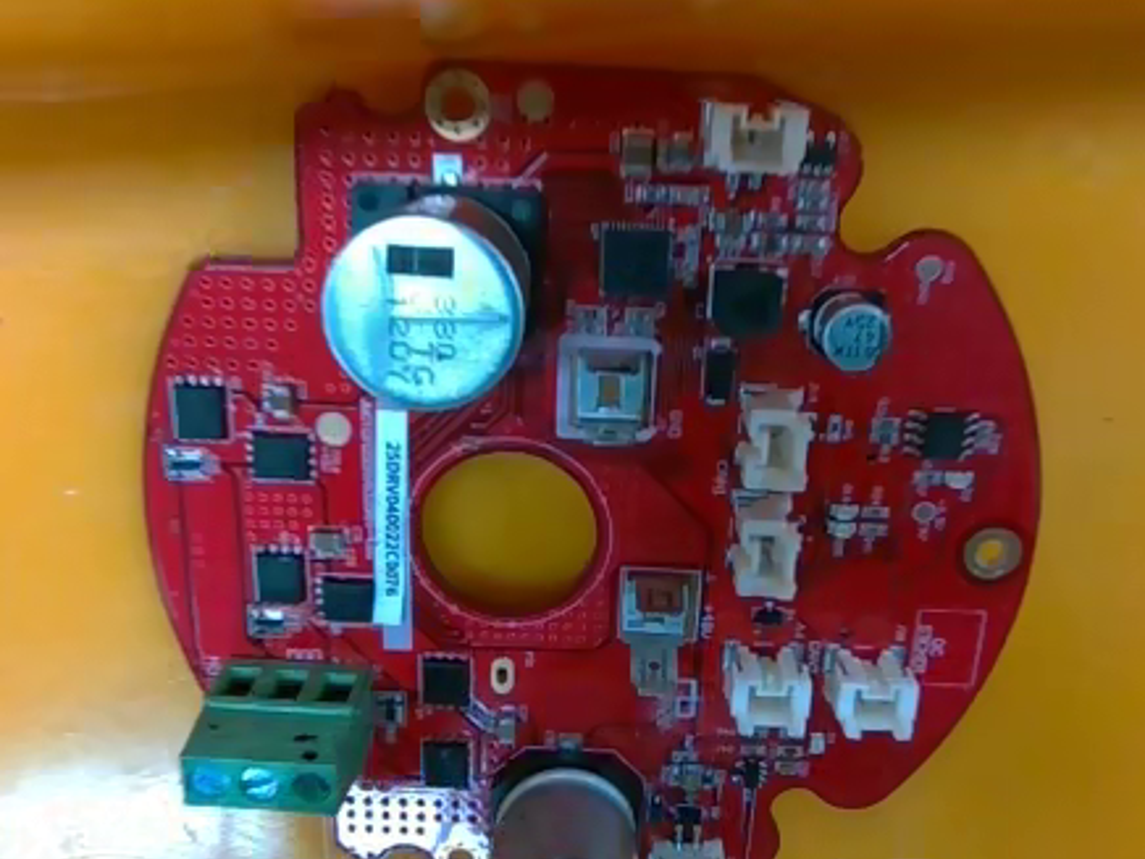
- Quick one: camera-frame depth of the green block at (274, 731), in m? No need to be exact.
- Approx. 0.10 metres
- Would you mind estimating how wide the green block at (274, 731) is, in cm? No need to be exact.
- Approx. 2 centimetres
